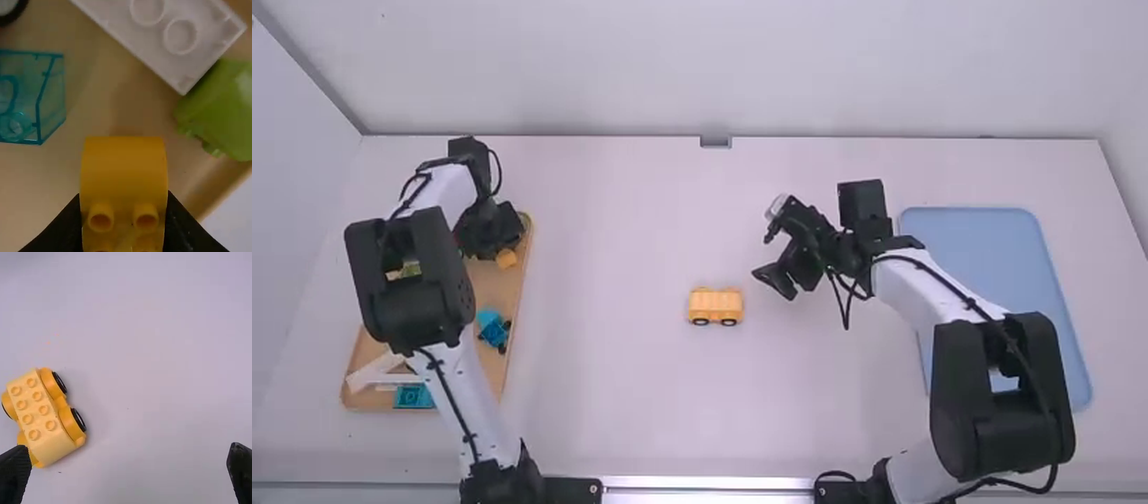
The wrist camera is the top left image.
The point at (x=179, y=116) is it farther from camera than the point at (x=216, y=226)?
Answer: No
the curved yellow block at (x=123, y=168) further than 4 centimetres from cam
Answer: Yes
Check whether the point at (x=63, y=142) lies at a greater depth than the point at (x=132, y=44).
Answer: Yes
How far is the point at (x=130, y=48) from where the picture was taken?
Answer: 8.1 centimetres
The point at (x=214, y=23): more than 14 centimetres from the lens or not?
Answer: No
Checking: how far is the point at (x=7, y=45) from my camera right now?
Answer: 9.5 centimetres
